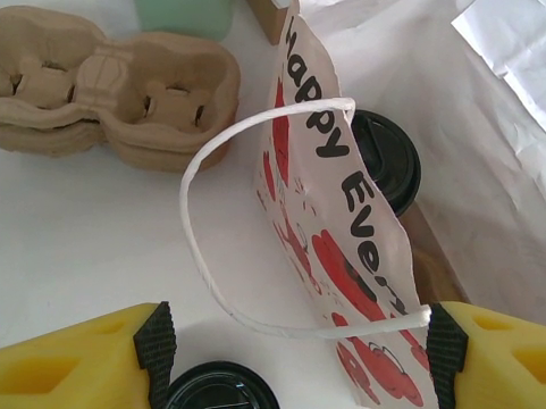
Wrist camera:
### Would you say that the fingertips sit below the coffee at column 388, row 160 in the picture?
Yes

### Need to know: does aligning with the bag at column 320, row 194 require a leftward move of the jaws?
No

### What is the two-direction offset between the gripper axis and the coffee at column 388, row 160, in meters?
0.064 meters to the right and 0.065 meters down

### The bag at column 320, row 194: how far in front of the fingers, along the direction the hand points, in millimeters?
Approx. 106 millimeters

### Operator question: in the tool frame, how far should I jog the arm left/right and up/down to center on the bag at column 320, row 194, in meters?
0.010 meters to the right and 0.031 meters down

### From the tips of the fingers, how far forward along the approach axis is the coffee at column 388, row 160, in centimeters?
Approx. 21.2 centimeters

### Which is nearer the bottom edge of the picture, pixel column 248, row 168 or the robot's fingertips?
The robot's fingertips

